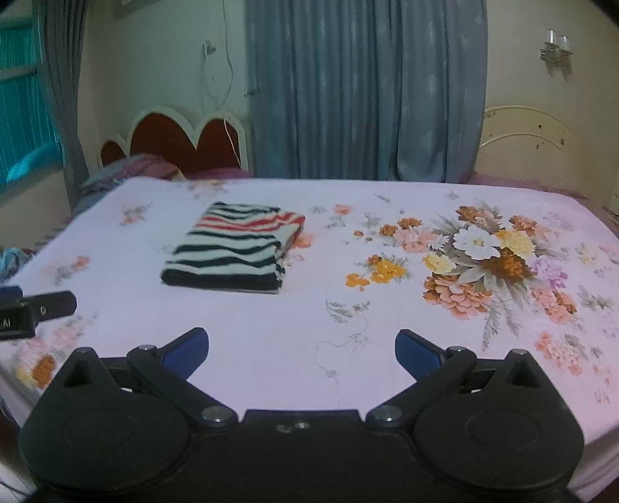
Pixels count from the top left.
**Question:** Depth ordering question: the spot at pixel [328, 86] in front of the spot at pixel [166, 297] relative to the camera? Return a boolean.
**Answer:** False

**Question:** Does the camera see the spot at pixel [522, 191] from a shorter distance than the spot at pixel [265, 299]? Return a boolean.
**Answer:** False

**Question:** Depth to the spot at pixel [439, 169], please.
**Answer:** Roughly 1.65 m.

